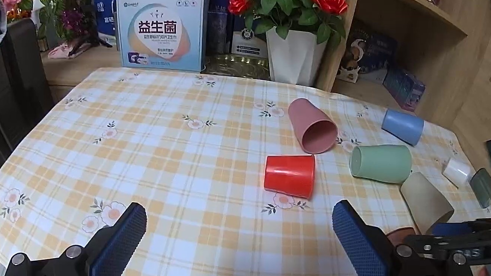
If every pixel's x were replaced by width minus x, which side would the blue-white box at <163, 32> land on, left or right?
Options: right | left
right
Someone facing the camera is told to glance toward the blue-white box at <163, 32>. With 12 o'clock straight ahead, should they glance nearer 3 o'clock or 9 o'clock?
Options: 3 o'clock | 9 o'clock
3 o'clock
